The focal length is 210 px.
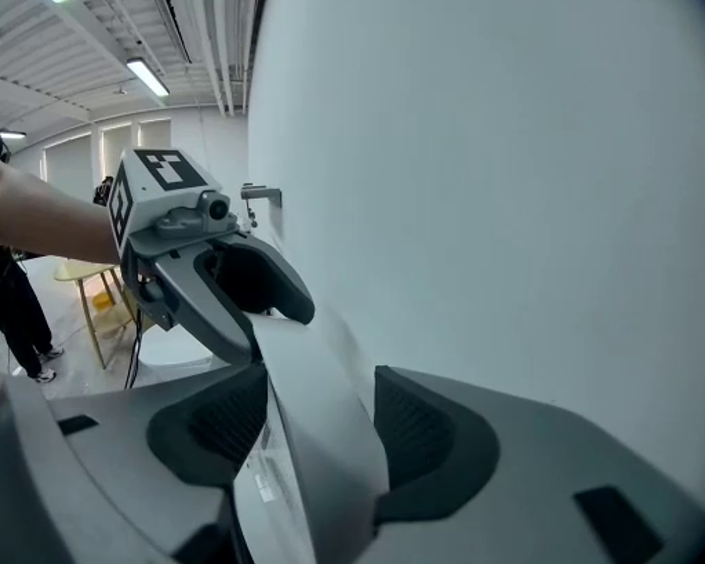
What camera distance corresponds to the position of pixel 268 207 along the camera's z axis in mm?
734

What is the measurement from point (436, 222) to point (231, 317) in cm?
13.1

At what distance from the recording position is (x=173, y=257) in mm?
119

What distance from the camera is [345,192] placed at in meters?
0.195

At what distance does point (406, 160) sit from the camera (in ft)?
0.393

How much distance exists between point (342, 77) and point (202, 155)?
4.931 meters

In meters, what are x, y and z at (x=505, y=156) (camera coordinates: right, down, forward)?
(0.066, -0.050, 0.070)

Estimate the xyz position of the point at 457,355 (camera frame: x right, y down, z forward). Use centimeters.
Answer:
(5.8, 4.0, 10.9)

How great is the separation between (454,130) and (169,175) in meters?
0.201

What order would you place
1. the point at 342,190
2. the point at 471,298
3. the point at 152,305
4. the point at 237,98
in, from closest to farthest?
the point at 471,298, the point at 152,305, the point at 342,190, the point at 237,98

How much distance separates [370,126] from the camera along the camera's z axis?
14.2 centimetres

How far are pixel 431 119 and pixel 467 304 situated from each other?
102 mm

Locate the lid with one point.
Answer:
(322, 466)

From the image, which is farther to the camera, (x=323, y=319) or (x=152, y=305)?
(x=323, y=319)

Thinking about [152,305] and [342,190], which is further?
[342,190]

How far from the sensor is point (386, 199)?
0.144m

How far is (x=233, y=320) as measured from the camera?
112 millimetres

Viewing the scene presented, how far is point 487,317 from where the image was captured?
0.300 ft
